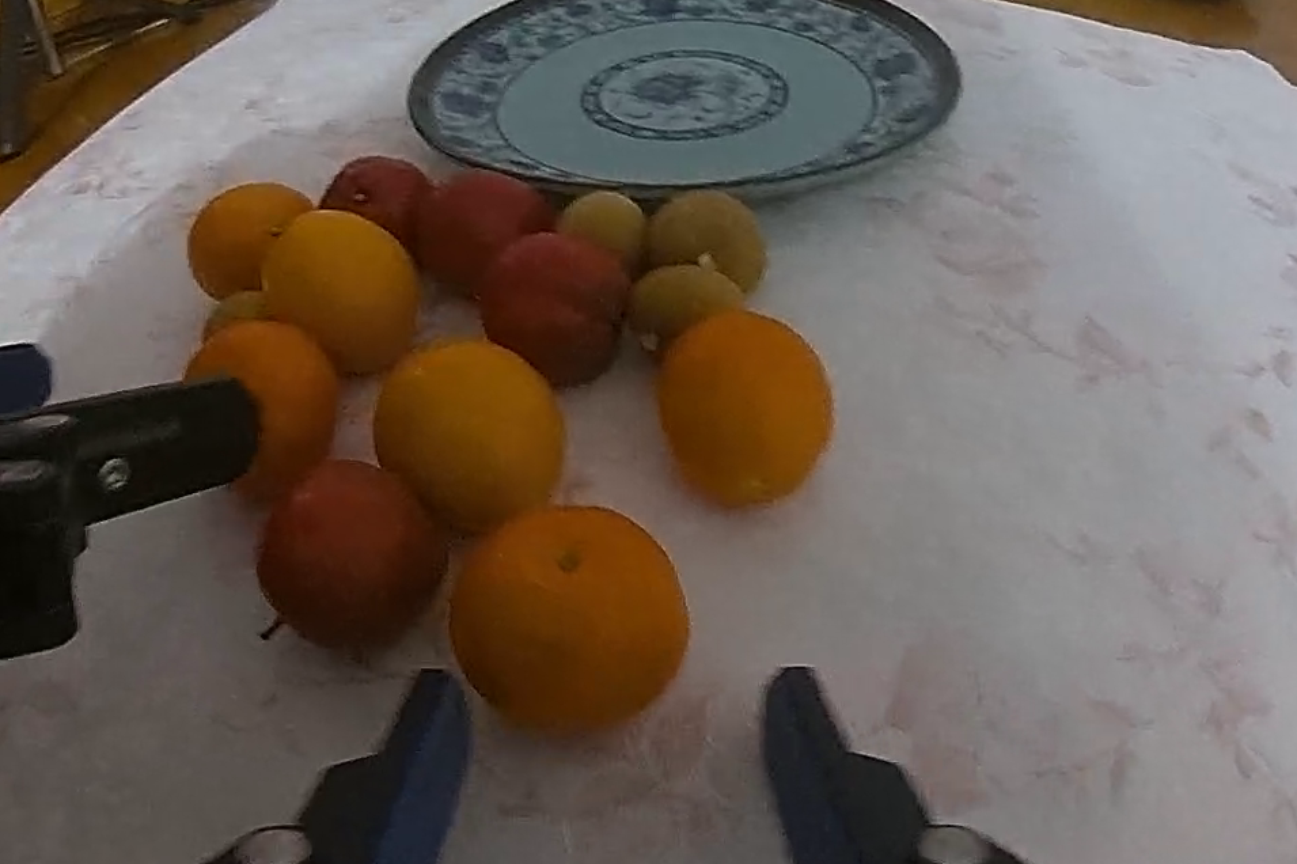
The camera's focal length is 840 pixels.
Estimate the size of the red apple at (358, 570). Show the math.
True span ≈ 3.1 cm
Edges: (287, 493), (410, 627)
Span in the image = √((410 − 287)² + (627 − 493)²) = 182 px
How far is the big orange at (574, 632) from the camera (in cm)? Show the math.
True span ≈ 3.5 cm
Edges: (514, 517), (623, 725)
Span in the image = √((623 − 514)² + (725 − 517)²) = 235 px
Depth = focal length × true span / span in the image = 840 × 3.5 / 235 = 12.5 cm
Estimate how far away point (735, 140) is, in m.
0.232
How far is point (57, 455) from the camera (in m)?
0.094
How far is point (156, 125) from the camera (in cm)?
31.4
